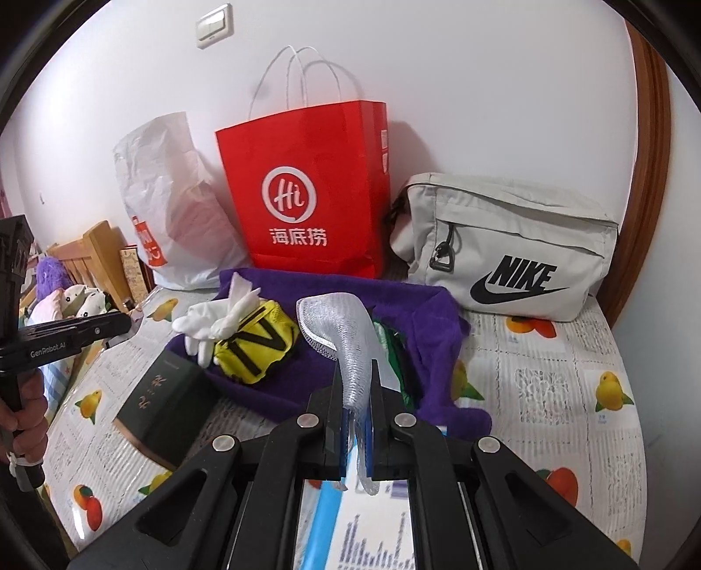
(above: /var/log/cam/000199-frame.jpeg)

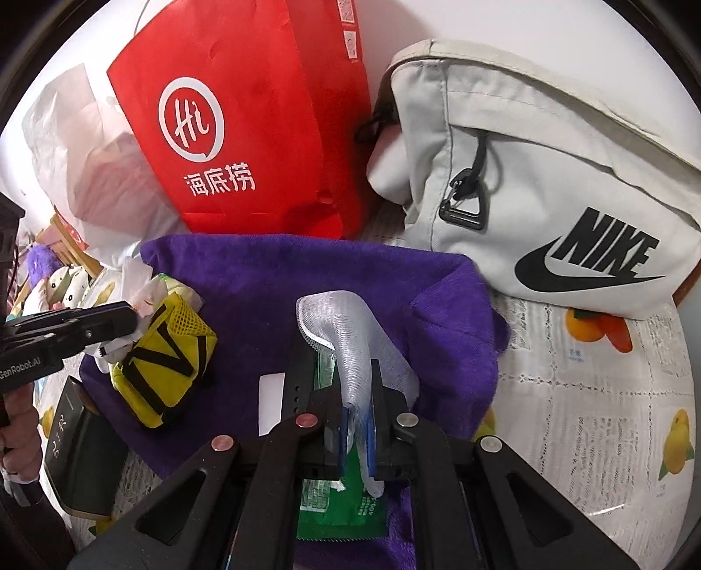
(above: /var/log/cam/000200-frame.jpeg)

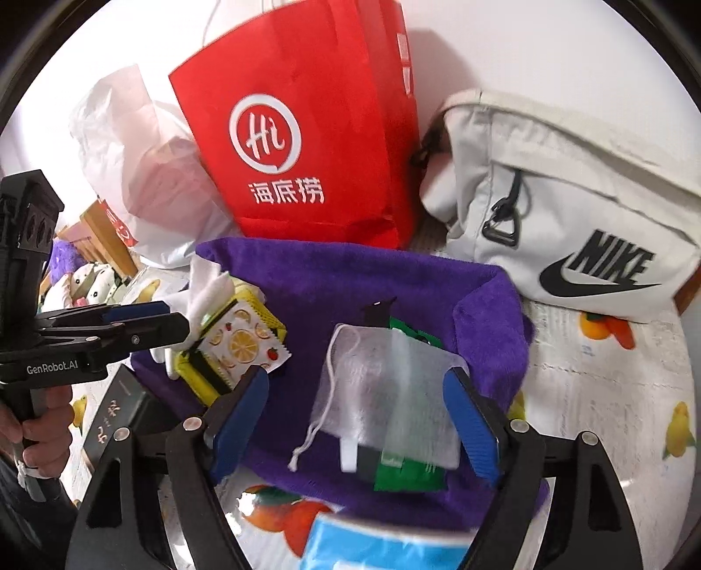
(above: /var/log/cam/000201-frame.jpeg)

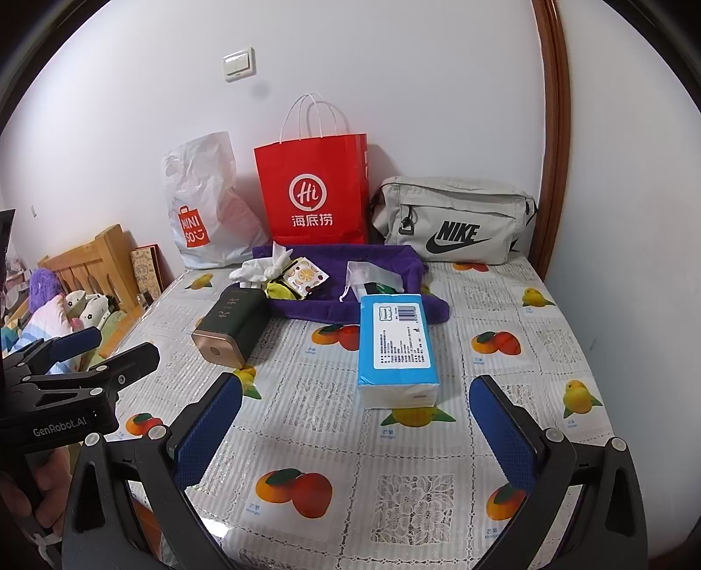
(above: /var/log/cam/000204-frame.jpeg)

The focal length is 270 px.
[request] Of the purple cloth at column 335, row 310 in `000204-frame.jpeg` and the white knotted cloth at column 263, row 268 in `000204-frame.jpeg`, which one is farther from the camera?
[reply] The white knotted cloth
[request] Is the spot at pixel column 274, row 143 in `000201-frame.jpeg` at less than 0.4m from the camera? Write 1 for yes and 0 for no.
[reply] 1
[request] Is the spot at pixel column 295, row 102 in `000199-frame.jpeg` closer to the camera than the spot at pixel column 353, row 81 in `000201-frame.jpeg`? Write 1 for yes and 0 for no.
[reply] 0
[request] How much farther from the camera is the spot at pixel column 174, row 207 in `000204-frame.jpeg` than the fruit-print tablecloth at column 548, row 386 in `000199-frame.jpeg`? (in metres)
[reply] 0.257m
